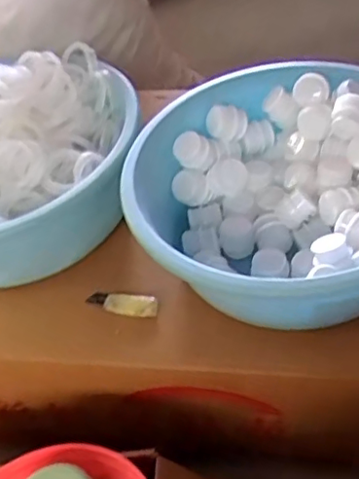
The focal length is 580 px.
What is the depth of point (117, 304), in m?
0.695
